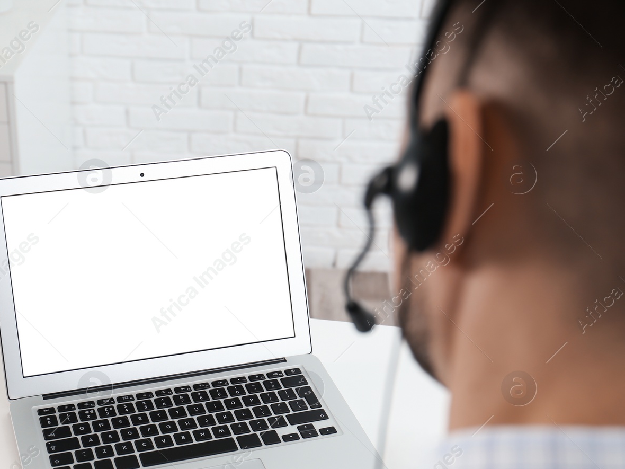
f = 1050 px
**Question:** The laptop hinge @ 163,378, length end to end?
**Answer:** That's around 24.9cm.

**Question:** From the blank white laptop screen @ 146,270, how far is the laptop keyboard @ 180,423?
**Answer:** About 16.6cm apart.

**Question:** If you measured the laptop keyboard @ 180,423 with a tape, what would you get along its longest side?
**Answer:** I'd put the laptop keyboard @ 180,423 at 27.1cm.

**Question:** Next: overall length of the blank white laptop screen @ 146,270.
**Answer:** Probably 28.1cm.

